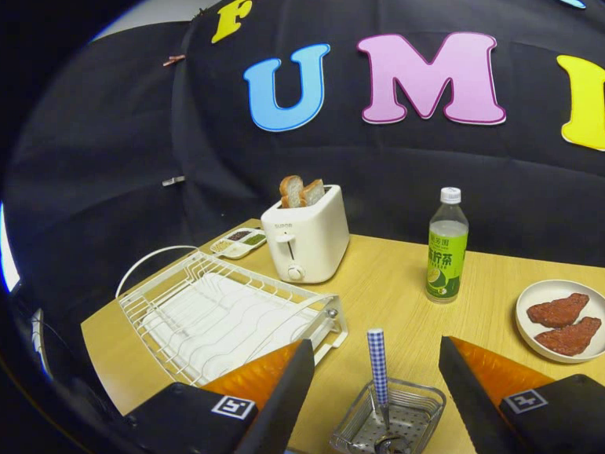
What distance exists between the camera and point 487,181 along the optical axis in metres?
0.46

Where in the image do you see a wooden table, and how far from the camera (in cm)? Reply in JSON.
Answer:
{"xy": [371, 291], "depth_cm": 42.4}

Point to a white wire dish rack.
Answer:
[226, 316]

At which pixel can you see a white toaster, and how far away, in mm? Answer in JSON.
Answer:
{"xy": [306, 239], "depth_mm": 438}

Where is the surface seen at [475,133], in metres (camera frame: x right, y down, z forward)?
(0.356, -0.248, 0.433)

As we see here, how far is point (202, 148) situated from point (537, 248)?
120.2 cm

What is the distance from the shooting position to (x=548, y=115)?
0.31 m

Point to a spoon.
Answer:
(381, 387)

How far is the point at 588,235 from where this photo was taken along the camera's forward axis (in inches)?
12.90

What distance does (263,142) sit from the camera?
0.77m

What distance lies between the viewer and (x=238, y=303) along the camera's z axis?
0.47m

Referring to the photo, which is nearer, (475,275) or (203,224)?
(475,275)

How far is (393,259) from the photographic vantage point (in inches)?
19.73

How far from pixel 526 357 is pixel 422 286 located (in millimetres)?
235

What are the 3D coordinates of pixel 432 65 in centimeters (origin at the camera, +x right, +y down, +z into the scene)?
(25.3, -43.3, 41.7)

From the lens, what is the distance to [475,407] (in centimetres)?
5.9

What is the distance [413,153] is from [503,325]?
46.2cm

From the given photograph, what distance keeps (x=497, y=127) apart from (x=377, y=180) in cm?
33.3

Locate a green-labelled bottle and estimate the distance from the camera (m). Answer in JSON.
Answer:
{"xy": [447, 250], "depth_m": 0.306}

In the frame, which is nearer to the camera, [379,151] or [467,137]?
[467,137]

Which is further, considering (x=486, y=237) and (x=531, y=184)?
(x=486, y=237)

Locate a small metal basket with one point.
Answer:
(388, 422)

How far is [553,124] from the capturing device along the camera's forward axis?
0.31m
